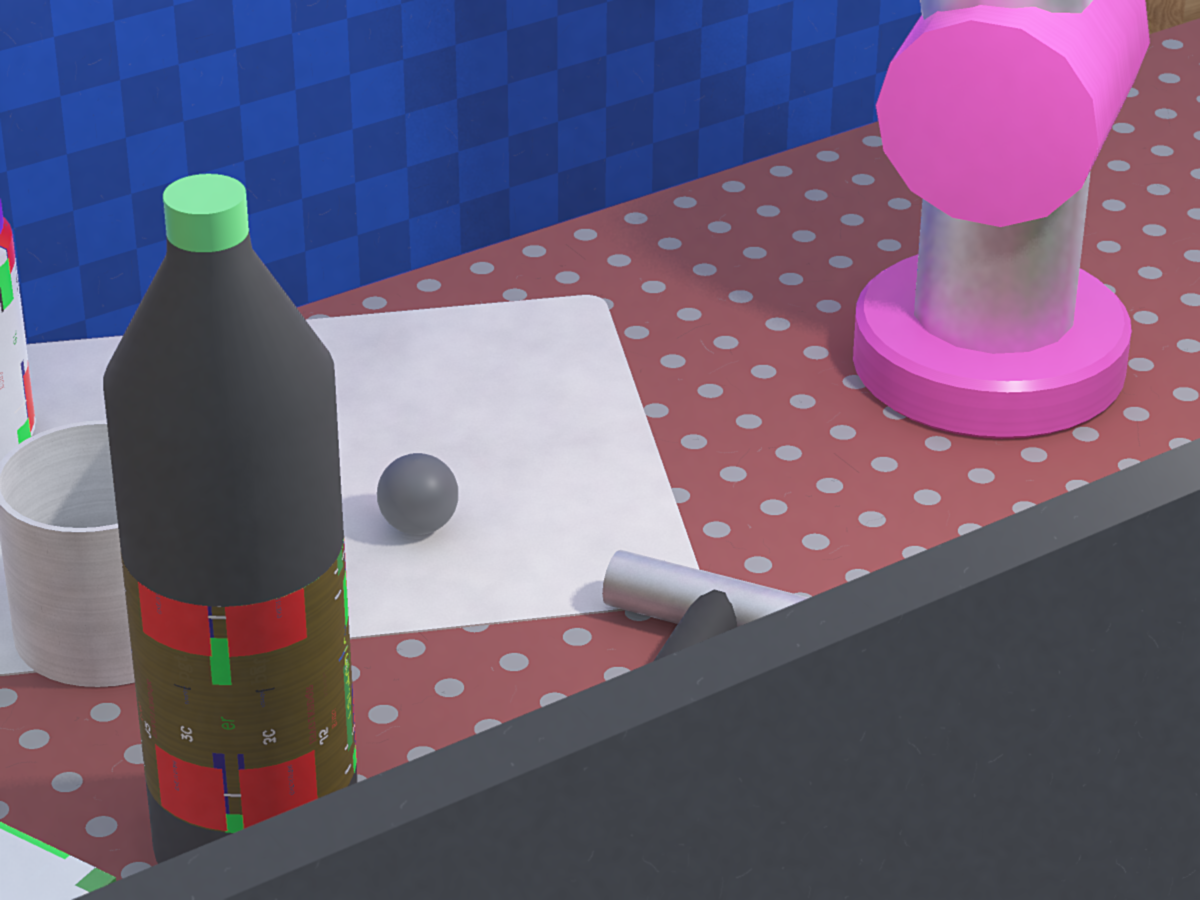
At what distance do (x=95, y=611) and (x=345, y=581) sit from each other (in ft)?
0.601

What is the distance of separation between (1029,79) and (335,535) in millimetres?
447

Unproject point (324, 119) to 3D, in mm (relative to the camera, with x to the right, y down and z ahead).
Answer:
(-181, -217, 1917)

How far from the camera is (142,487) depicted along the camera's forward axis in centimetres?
109.8

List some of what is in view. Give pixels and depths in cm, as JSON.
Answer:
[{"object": "ball", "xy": [417, 494], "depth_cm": 139.4}]

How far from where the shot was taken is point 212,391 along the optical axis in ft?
3.519

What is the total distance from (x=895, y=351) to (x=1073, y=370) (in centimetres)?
9.1

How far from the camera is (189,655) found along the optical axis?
1134mm

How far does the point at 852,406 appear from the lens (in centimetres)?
151.9

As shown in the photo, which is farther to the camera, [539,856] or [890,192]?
[890,192]

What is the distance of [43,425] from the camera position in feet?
4.916

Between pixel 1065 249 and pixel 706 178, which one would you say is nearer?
pixel 1065 249

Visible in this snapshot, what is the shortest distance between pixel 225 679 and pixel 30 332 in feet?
2.558

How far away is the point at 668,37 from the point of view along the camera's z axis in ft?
6.726

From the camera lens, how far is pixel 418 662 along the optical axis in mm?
1339

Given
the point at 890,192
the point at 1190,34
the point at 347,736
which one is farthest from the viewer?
the point at 1190,34

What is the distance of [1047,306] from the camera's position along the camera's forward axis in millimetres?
1488

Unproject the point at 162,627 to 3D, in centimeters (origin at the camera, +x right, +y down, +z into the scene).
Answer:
(-17.0, 6.9, 113.3)
